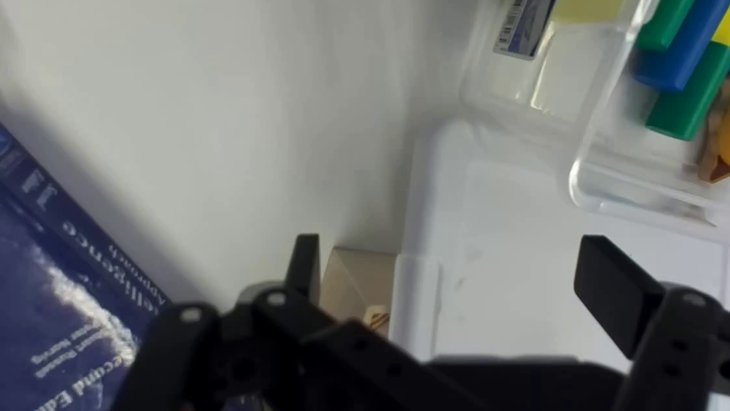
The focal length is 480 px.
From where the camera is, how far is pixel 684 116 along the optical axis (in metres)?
0.323

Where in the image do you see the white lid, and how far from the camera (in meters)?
[510,222], 0.285 meters

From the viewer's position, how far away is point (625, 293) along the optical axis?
0.129 meters

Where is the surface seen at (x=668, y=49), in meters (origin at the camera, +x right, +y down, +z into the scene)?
(0.191, -0.099, 0.303)

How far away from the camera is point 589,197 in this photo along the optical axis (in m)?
0.190

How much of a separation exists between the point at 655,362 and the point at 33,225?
20.8 cm

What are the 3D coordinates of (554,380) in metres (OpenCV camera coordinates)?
(0.035, 0.032, 0.090)

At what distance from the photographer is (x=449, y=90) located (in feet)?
0.927

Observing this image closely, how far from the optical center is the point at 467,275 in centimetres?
26.5

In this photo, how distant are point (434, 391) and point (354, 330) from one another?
0.84 inches

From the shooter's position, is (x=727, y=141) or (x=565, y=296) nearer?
(x=565, y=296)

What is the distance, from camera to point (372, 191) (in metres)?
0.291

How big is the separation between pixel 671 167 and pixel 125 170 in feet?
1.265

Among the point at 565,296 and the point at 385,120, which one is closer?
the point at 385,120

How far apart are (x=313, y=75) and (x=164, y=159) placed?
3.46 inches

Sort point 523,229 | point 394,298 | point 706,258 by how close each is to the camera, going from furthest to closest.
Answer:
point 706,258, point 523,229, point 394,298

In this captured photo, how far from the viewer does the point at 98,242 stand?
218mm

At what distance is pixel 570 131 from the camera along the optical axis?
1.064ft
